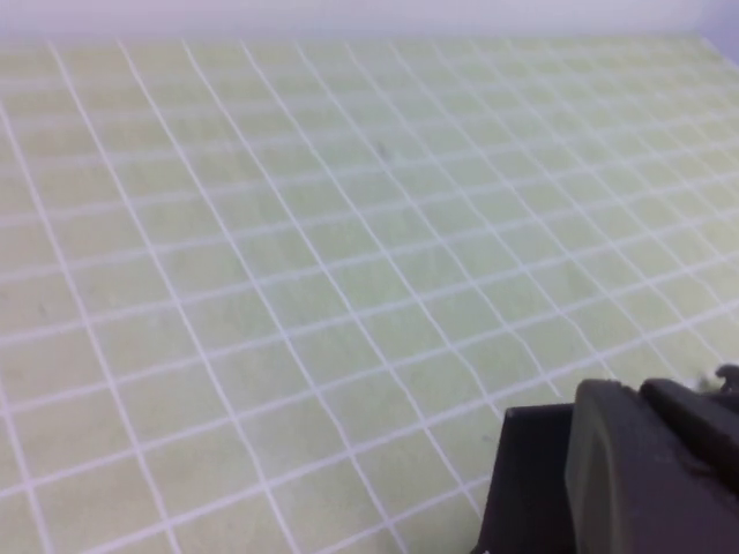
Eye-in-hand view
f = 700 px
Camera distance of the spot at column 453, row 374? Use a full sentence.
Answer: The spot at column 453, row 374 lies at roughly 0.409 m from the camera.
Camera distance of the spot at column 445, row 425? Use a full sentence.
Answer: The spot at column 445, row 425 lies at roughly 0.383 m from the camera.
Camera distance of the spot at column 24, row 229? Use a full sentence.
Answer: The spot at column 24, row 229 lies at roughly 0.398 m from the camera.
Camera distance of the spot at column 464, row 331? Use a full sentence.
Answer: The spot at column 464, row 331 lies at roughly 0.435 m from the camera.
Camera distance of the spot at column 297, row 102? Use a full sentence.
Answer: The spot at column 297, row 102 lies at roughly 0.552 m from the camera.
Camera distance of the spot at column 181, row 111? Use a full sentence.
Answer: The spot at column 181, row 111 lies at roughly 0.505 m from the camera.
